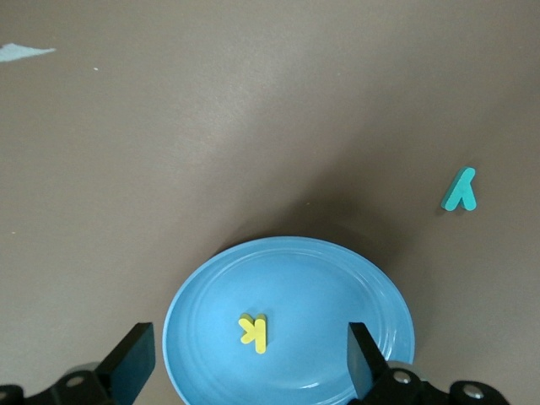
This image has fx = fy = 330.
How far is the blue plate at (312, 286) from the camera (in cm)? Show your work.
Actual span ≈ 18.8 cm
Edge pixels: (165, 321), (411, 321)
Apparent span = 411 − 165 = 246 px
Distance from the camera = focal length × actual span ÷ apparent span = 330 × 18.8 ÷ 246 = 25.2 cm
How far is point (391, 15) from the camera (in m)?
0.218
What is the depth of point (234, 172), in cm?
24.7
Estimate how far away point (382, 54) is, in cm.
22.4
